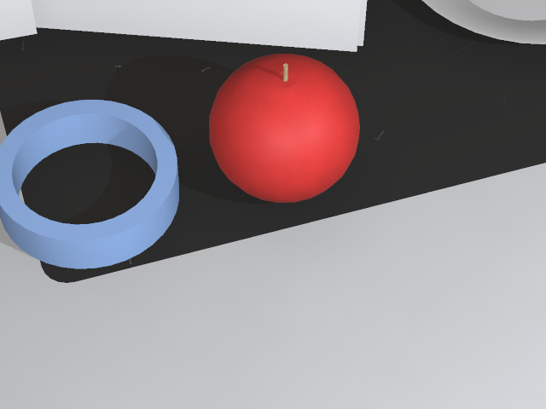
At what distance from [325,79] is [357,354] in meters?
0.140

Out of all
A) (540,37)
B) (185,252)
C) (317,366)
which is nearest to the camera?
(317,366)

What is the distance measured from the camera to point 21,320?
2.160 ft

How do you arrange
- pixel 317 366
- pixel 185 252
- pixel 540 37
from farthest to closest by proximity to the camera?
1. pixel 540 37
2. pixel 185 252
3. pixel 317 366

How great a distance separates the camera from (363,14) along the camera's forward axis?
2.500 feet

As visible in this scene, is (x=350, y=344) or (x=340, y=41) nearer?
(x=350, y=344)

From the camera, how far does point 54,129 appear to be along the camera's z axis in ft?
2.343

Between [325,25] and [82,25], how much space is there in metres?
0.145

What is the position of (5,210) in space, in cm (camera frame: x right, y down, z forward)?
(-13.7, 0.3, 67.1)

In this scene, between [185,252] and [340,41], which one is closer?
[185,252]

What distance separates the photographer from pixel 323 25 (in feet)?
2.509

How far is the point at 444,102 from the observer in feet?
2.472

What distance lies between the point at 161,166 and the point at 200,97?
0.078 m

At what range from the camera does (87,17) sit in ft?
2.553

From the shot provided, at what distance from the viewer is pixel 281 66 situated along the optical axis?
2.197ft

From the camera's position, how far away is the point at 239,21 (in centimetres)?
76.9

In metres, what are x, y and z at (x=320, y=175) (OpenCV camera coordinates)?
(0.024, -0.015, 0.667)

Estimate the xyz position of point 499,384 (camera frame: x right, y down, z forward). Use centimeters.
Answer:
(11.0, 8.8, 63.8)

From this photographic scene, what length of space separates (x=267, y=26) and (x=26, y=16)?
0.462 feet

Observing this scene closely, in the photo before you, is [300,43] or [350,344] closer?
[350,344]

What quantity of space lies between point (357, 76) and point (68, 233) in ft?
0.671

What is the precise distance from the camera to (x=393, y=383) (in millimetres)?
638
